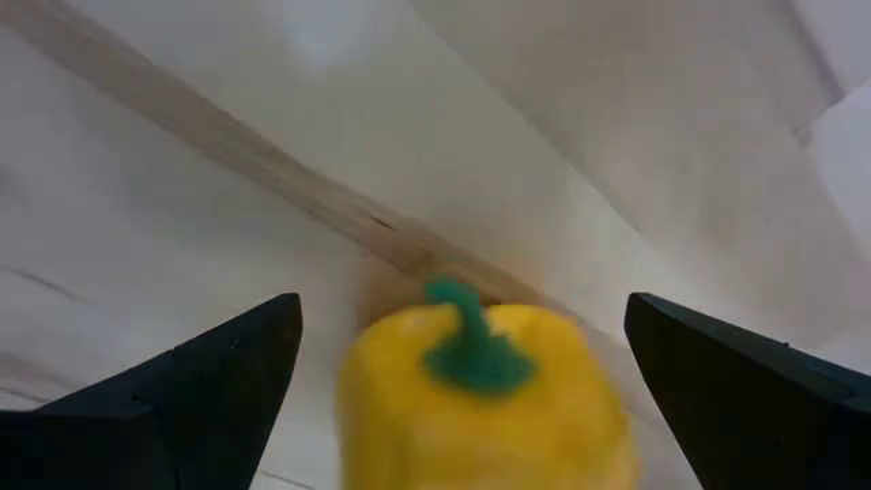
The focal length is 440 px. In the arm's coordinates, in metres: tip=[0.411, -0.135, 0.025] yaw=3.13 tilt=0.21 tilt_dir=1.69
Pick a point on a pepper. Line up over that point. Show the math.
Pepper: at (486, 388)
Where the gripper would land: (467, 250)
Error right in the picture ≈ 0.004 m
Error up in the picture ≈ -0.026 m
Picture right, in the arm's axes = (cos(yaw), sin(yaw)) = (cos(3.13), sin(3.13)) = (-1.000, 0.012)
Picture up, in the arm's axes = (-sin(yaw), cos(yaw)) = (-0.012, -1.000)
Move = error right × picture right + error up × picture up = 0.004 × (-1.000, 0.012) + (-0.026) × (-0.012, -1.000) = (-0.004, 0.026) m
New position = tip + move = (0.411, -0.135) + (-0.004, 0.026) = (0.407, -0.109) m
Length of the move = √((-0.004)² + 0.026²) = 0.026 m
Lined up to begin with (within 0.02 m)? 0.026 ≥ 0.02, so no
